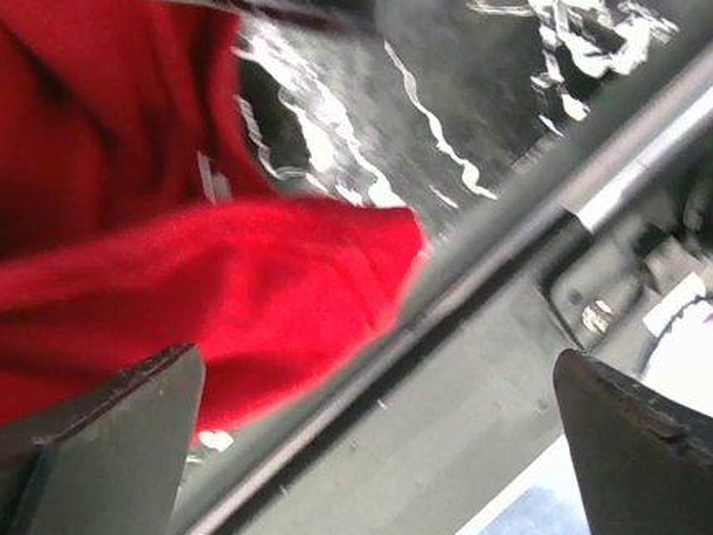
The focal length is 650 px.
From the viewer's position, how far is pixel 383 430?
0.289 meters

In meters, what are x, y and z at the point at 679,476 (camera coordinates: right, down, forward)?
(0.046, 0.030, 0.088)

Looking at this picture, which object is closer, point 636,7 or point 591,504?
point 591,504

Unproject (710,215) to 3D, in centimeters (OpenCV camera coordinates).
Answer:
(15.7, -2.3, 27.7)

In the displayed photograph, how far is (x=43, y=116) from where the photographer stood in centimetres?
16.5

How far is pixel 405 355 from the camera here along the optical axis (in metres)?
0.281

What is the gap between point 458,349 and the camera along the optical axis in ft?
0.934

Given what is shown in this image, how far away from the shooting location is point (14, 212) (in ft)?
0.556

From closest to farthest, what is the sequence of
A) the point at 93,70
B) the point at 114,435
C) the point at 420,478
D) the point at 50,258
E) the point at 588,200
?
the point at 114,435 < the point at 50,258 < the point at 93,70 < the point at 588,200 < the point at 420,478

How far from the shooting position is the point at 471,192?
9.78 inches

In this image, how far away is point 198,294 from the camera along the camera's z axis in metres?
0.158

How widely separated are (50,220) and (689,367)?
1.150ft

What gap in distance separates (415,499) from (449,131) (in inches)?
7.39

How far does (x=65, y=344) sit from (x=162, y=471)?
0.145ft

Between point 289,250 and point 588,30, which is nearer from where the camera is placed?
point 289,250

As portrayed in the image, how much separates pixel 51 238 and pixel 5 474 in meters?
0.114

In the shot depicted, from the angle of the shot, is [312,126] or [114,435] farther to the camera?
[312,126]

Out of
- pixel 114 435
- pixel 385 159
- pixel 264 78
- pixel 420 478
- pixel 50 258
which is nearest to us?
pixel 114 435

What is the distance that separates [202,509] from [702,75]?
28.3cm

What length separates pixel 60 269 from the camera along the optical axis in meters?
0.136

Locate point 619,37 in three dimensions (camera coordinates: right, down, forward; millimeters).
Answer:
(101, -88, 243)

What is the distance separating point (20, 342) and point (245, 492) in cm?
15.5

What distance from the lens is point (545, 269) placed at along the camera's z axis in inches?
11.17
